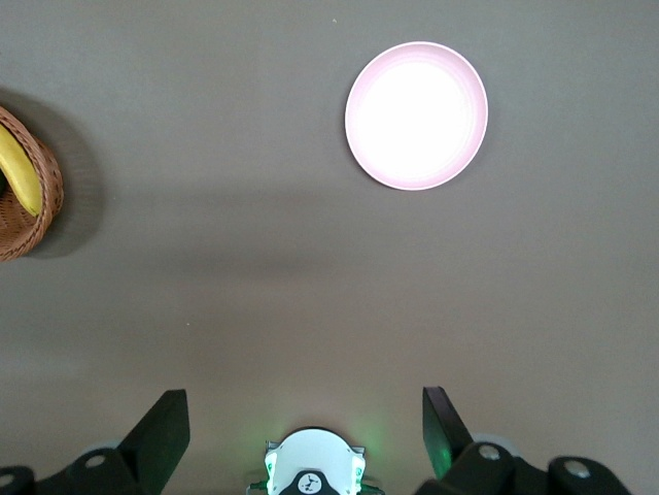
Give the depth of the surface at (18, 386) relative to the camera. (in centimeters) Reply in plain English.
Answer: The surface at (18, 386) appears at a camera distance of 74.2 cm.
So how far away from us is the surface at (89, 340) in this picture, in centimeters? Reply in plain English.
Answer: In this image, the depth of the surface at (89, 340) is roughly 70.8 cm.
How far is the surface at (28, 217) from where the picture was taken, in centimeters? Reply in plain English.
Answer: From the viewpoint of this photo, the surface at (28, 217) is 62.1 cm away.
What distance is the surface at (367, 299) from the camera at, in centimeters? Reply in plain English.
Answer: The camera sees the surface at (367, 299) at a depth of 66.3 cm.
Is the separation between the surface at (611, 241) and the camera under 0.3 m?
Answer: No
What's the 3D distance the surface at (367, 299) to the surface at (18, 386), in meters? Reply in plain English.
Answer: Between the surface at (367, 299) and the surface at (18, 386), the distance is 0.676 m.
